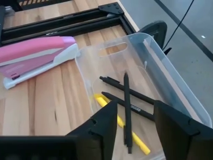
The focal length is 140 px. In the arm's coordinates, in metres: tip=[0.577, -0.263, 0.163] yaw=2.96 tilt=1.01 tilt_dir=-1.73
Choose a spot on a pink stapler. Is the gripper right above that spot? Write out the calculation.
Pink stapler: at (32, 55)
Spot straight below the gripper: (132, 149)
Gap right in the image ≈ -0.190 m
Gap up in the image ≈ 0.155 m
Image right, in the arm's axes = (cos(yaw), sin(yaw)) = (cos(2.96), sin(2.96)) = (-0.984, 0.181)
Image up, in the arm's axes = (-sin(yaw), cos(yaw)) = (-0.181, -0.984)
Move = gap right × image right + gap up × image up = -0.190 × (-0.984, 0.181) + 0.155 × (-0.181, -0.984) = (0.159, -0.187) m
New position = tip + move = (0.577, -0.263) + (0.159, -0.187) = (0.736, -0.450) m
Distance to move = √(0.159² + (-0.187)²) = 0.245 m
Lined up (within 0.02 m)? 0.245 ≥ 0.02, so no
